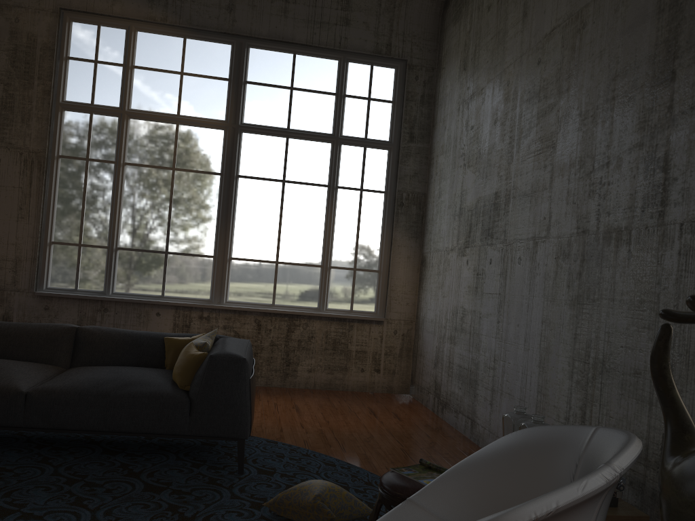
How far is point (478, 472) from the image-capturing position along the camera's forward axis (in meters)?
2.17

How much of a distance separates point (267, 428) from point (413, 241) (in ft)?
11.1

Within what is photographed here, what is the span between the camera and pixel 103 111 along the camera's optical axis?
7253mm

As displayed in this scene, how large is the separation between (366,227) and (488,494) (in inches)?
233

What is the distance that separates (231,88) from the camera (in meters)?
7.50

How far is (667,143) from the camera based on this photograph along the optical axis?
10.9ft

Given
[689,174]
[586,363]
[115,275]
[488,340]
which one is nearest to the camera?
[689,174]

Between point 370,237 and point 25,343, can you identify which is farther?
point 370,237

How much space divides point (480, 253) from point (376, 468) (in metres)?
2.38

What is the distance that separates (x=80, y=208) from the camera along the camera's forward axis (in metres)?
7.24

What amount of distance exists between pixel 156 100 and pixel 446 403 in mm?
4989

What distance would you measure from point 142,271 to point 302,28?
11.9 ft

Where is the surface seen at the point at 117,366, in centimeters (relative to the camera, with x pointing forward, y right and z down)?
(459, -175, 66)

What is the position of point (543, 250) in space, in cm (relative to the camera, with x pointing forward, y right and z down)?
(460, 150, -22)

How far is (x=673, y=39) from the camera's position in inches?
132

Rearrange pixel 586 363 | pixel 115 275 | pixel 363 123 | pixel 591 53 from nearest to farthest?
1. pixel 586 363
2. pixel 591 53
3. pixel 115 275
4. pixel 363 123

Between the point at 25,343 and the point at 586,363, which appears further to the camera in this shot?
the point at 25,343

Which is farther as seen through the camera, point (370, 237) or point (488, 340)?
point (370, 237)

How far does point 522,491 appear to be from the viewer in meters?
2.05

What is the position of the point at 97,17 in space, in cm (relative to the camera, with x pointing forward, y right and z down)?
(722, -300, -315)

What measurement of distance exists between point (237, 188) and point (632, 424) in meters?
5.48

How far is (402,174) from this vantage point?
7.82 m

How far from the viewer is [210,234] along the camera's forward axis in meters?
7.50
